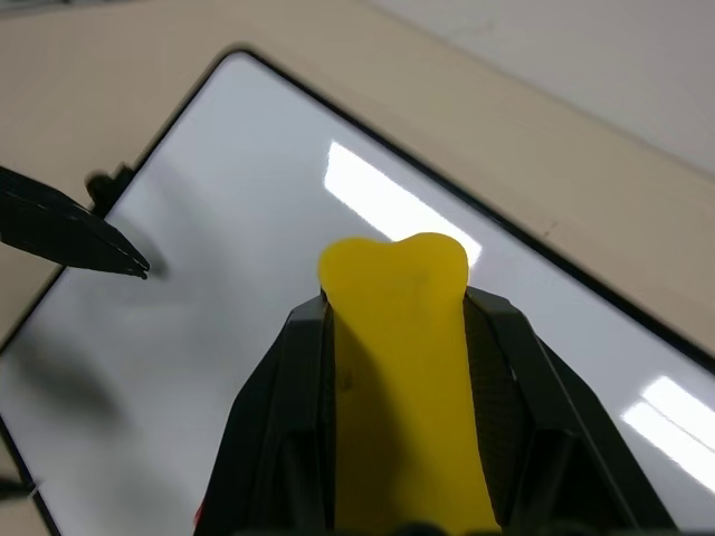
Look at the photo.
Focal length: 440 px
The distance of the surface at [546, 495] from the yellow eraser at pixel [401, 336] is about 3.8 cm.
Measured point to point, the surface at [573, 103] and the surface at [447, 510] are 15.1 cm apart.
The estimated depth of the yellow eraser at pixel [401, 336] from the camera is 9.2 cm.
